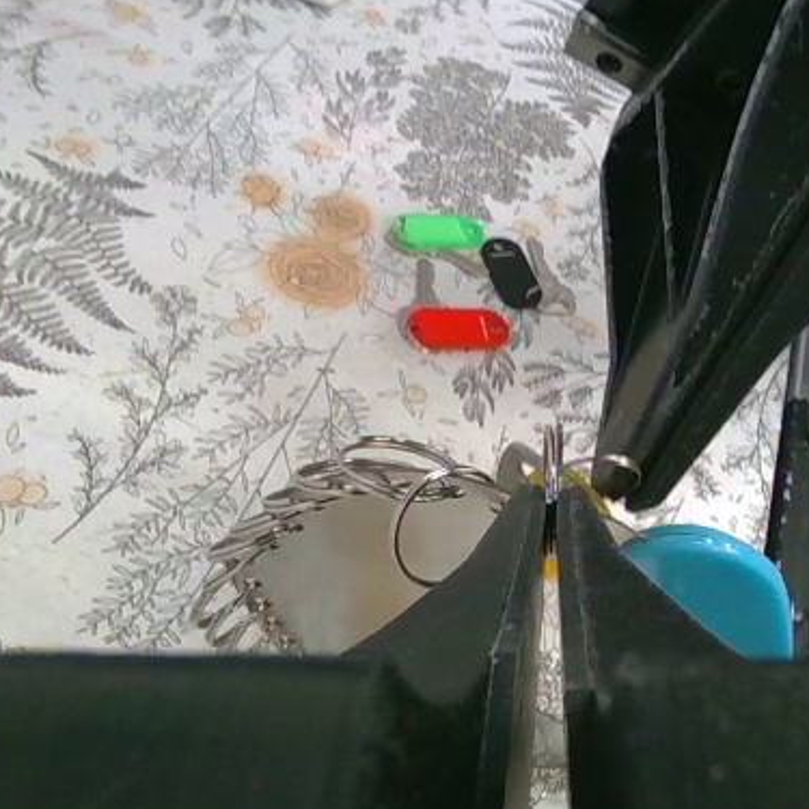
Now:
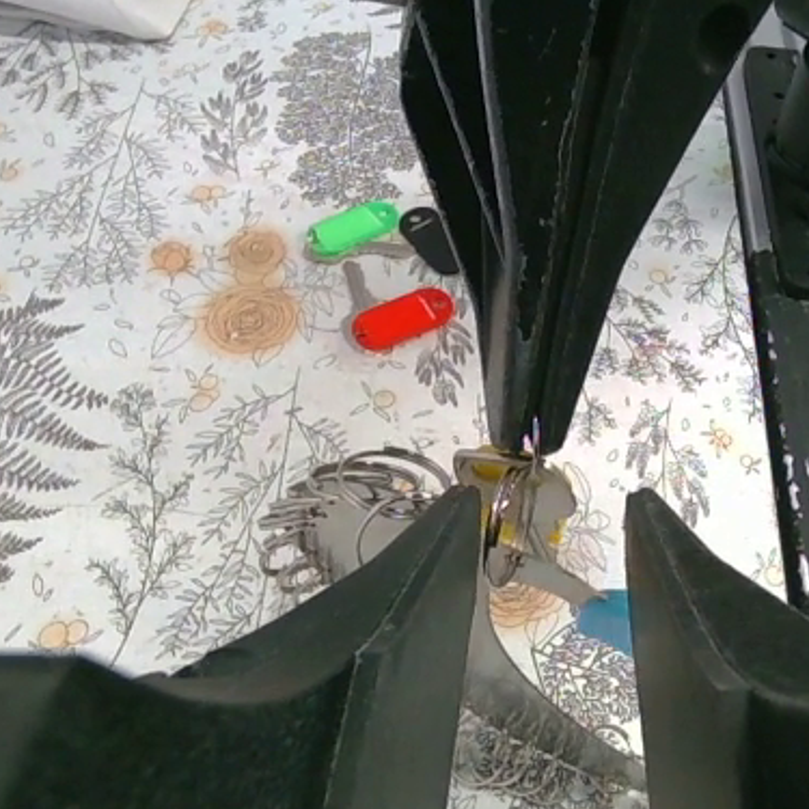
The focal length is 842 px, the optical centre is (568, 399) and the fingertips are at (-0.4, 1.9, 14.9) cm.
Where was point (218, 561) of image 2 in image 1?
[201, 482]
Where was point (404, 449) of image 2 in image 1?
[423, 447]
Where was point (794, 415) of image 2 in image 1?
[792, 557]
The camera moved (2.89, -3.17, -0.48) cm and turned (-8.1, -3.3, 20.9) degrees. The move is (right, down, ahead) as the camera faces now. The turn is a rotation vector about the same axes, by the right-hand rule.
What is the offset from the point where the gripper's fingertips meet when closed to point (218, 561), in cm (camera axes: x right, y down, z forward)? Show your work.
Same point in image 1: (201, 482)
Lens distortion: small
With the camera's turn undone = (201, 482) rotated by (8.1, 3.3, -20.9) degrees = (291, 477)
Disparity in y = 477 - 561 = -84 px
Pixels from centre = 477 - 399 = 78 px
Depth = (focal length × move down - pixels from centre × move ahead) / disparity = (842 × (-3.17) - 78 × (-0.48)) / (-84) = (-2669.14 - (-37.44)) / (-84) = -2631.7 / (-84) = 31.3 cm
Right of the camera = (x - centre x) × depth / focal length = (218 - 568) × 31.3 / 842 = -13.0 cm
Down from the camera = (y - centre y) × depth / focal length = (561 - 399) × 31.3 / 842 = 6.0 cm
From the fingertips = (right, down, depth) - fingertips = (-13.0, 6.0, 31.3) - (-0.4, 1.9, 14.9) = (-12.6, 4.1, 16.4) cm
Would the fingertips close on that exact spot? no
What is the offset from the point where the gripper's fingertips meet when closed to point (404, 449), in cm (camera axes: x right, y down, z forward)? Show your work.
Same point in image 1: (423, 447)
Lens distortion: small
With the camera's turn undone = (423, 447) rotated by (8.1, 3.3, -20.9) degrees = (477, 370)
Disparity in y = 370 - 449 = -79 px
Pixels from centre = 370 - 399 = -29 px
Depth = (focal length × move down - pixels from centre × move ahead) / disparity = (842 × (-3.17) - (-29) × (-0.48)) / (-79) = (-2669.14 - 13.92) / (-79) = -2683.06 / (-79) = 34.0 cm
Right of the camera = (x - centre x) × depth / focal length = (404 - 568) × 34.0 / 842 = -6.6 cm
Down from the camera = (y - centre y) × depth / focal length = (449 - 399) × 34.0 / 842 = 2.0 cm
From the fingertips = (right, down, depth) - fingertips = (-6.6, 2.0, 34.0) - (-0.4, 1.9, 14.9) = (-6.2, 0.1, 19.1) cm
Would the fingertips close on that exact spot? no
